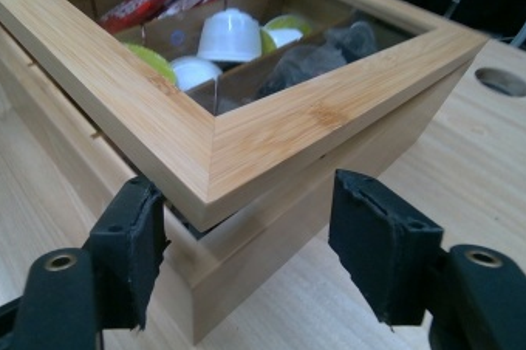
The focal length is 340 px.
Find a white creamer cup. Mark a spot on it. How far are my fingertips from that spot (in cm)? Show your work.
Where the fingertips would meet: pixel (245, 190), depth ≈ 11.2 cm
White creamer cup: pixel (229, 42), depth ≈ 21.9 cm
Ahead = object depth − fingertip depth = 21.9 − 11.2 = 10.7 cm
Right of the fingertips ≈ -0.2 cm
Down from the fingertips ≈ -9.0 cm
Straight-line distance = √(ahead² + right² + down²) = √(10.7² + (-0.2)² + (-9.0)²) = 14.0 cm
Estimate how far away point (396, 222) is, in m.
0.069
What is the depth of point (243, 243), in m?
0.121
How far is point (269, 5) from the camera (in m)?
0.273
